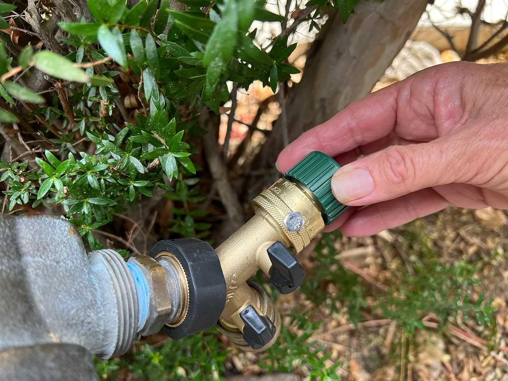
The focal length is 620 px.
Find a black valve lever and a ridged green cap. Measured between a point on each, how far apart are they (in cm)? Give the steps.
Black valve lever: pixel (284, 269), depth ≈ 28.8 cm
Ridged green cap: pixel (318, 182), depth ≈ 31.5 cm
Offset in the image plane ≈ 4.4 cm
Depth offset = 31.5 - 28.8 = 2.7 cm
Total distance = √(offset in the image plane² + depth offset²) = √(4.4² + 2.7²) = 5.2 cm
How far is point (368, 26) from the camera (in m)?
0.35
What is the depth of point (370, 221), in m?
0.41
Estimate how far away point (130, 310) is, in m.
0.26
